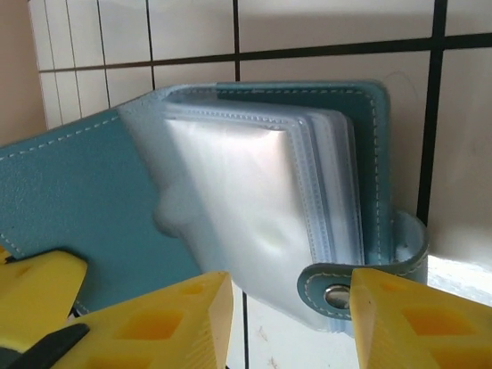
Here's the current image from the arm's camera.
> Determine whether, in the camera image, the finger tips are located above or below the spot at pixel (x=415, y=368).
above
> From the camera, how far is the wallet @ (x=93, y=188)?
130 mm
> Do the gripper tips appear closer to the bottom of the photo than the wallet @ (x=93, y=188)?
yes
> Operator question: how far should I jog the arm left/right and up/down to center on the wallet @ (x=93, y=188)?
73 mm to the left, 5 mm up
